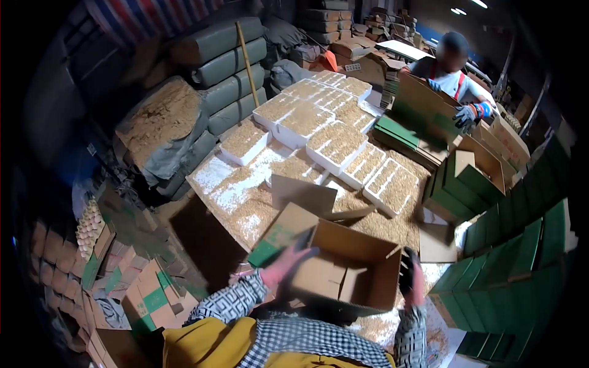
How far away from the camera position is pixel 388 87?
1909 mm

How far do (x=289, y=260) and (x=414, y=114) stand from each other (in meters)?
0.90

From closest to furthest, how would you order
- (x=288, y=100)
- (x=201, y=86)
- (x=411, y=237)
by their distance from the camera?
(x=411, y=237), (x=288, y=100), (x=201, y=86)

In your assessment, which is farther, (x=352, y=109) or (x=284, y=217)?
(x=352, y=109)

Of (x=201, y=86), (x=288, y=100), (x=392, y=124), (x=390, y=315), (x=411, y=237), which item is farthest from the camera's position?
(x=201, y=86)

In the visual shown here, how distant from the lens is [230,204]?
81.2cm

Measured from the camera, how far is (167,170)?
3.742 feet

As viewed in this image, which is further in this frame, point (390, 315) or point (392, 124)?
point (392, 124)

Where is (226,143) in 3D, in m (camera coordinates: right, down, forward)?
(-0.362, -0.237, 0.909)

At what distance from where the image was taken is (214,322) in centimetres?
26.5

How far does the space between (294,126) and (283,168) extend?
0.695 ft

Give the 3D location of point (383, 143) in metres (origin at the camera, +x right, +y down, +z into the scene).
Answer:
(0.470, -0.250, 0.917)

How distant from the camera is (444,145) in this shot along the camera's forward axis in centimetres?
80.5

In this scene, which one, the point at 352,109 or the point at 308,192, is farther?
the point at 352,109

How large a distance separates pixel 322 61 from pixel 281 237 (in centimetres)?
348.8

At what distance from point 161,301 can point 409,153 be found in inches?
58.73

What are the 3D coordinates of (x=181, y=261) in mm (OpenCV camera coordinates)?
(-790, 495, 1041)

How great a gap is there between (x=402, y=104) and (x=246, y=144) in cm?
84.7

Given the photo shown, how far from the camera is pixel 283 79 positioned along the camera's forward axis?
6.564ft

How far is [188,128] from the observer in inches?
44.87

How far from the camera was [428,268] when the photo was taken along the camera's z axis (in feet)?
1.97

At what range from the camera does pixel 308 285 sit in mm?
521

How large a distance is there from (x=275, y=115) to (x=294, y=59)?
2.59m
